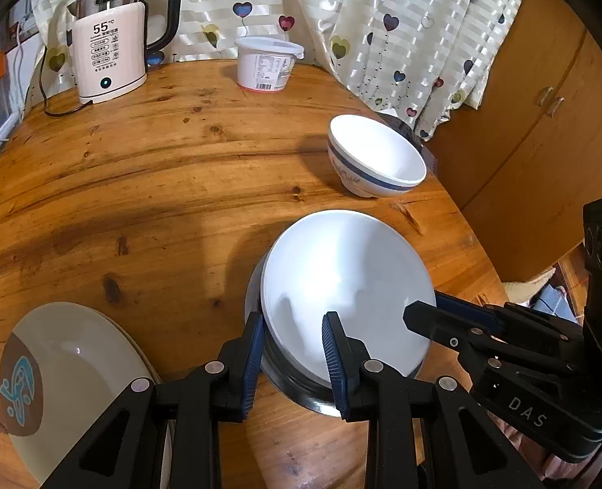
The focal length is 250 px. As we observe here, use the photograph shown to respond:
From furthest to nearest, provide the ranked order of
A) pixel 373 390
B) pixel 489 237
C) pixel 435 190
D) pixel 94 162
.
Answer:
pixel 489 237 > pixel 435 190 > pixel 94 162 > pixel 373 390

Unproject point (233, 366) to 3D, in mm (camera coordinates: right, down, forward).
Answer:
(-24, 43, 79)

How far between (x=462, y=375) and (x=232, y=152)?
13.45 inches

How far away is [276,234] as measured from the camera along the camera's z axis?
0.21 metres

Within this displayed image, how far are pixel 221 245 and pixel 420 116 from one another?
0.97m

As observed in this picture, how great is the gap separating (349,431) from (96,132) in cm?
44.1

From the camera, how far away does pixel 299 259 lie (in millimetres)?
153

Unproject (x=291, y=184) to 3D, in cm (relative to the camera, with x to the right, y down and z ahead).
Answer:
(-1.0, -6.3, 25.4)

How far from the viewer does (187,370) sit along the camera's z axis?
13.8 cm

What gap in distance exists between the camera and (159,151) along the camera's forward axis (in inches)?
9.26

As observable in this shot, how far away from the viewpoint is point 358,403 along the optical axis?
2.50 inches

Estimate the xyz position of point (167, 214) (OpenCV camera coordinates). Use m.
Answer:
(-0.117, -0.028, 0.196)

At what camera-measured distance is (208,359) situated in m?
0.15

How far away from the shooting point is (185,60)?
0.41 metres

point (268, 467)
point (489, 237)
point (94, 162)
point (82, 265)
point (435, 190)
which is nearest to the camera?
point (268, 467)

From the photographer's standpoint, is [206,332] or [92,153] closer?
[206,332]

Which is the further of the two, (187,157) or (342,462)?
(187,157)

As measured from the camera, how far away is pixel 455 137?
0.80 metres

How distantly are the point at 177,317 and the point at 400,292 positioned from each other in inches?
6.24

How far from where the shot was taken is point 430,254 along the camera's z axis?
257 millimetres

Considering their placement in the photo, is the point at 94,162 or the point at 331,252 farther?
the point at 94,162

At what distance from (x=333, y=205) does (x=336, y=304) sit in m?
0.12

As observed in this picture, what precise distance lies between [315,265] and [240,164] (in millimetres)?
152
